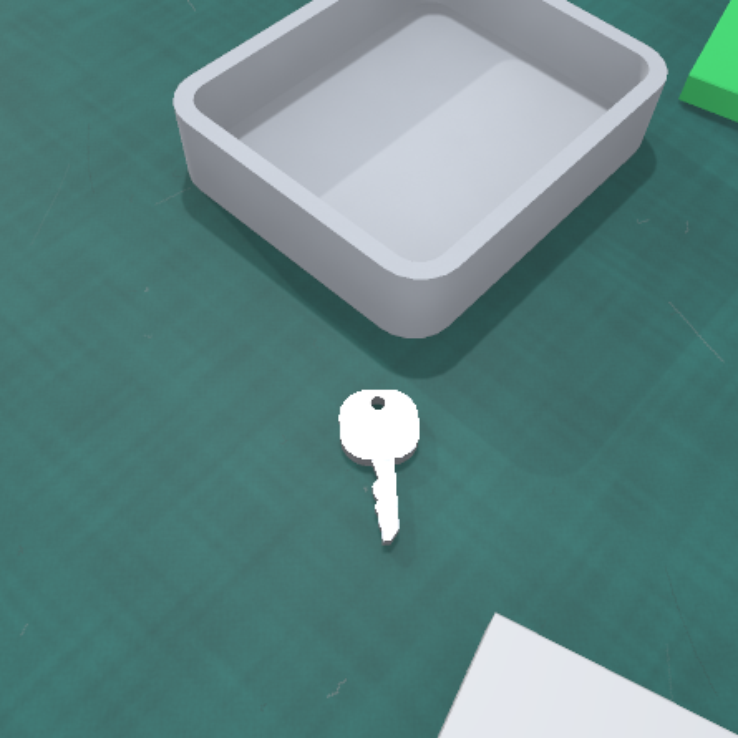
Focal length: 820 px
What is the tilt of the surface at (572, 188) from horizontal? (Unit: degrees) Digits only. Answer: 90
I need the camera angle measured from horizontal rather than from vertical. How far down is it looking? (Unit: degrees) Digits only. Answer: 58
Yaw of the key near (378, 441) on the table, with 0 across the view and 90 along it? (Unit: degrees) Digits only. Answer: 87
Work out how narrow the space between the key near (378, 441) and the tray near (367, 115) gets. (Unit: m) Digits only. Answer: 0.019
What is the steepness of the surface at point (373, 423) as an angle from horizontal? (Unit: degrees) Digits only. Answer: 0
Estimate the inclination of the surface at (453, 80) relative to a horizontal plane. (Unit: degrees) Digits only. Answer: 0
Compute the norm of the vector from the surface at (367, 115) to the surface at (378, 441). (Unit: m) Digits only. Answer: 0.115
